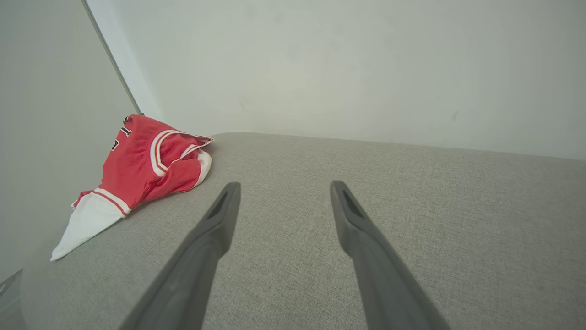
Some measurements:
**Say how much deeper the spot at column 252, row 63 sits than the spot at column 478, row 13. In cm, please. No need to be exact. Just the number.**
29

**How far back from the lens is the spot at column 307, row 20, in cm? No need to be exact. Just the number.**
50

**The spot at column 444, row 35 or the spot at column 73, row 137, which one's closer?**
spot at column 444, row 35

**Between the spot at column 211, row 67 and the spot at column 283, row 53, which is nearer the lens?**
spot at column 283, row 53

